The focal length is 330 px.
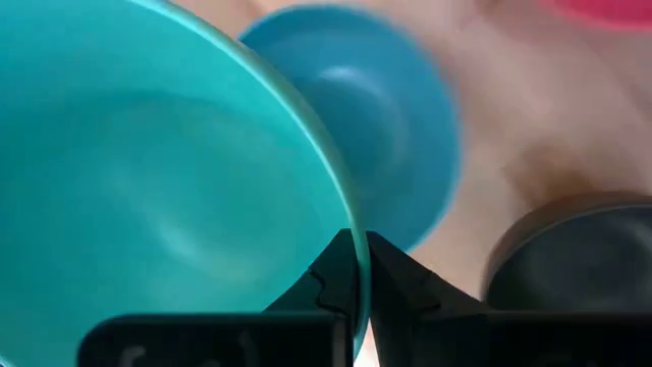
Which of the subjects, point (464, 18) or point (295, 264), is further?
point (464, 18)

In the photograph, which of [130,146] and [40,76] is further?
[130,146]

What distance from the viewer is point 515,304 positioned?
243 millimetres

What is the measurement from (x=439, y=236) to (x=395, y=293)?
22.3cm

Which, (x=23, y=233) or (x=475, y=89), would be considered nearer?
(x=23, y=233)

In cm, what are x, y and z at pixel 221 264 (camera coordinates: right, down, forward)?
(-4.8, 3.5, 14.7)

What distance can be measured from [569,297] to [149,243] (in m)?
0.283

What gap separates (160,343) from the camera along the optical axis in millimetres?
35

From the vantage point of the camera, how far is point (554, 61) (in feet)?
0.698

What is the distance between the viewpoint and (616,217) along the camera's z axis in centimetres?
21.8

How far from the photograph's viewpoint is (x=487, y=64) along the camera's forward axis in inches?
8.82

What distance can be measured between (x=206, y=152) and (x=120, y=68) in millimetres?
41

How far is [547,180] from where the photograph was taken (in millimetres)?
237

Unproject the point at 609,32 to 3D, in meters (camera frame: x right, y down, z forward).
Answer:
(0.172, -0.095, 0.200)

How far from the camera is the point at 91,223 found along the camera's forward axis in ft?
0.455

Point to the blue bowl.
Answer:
(377, 112)

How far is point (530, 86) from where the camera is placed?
8.70 inches
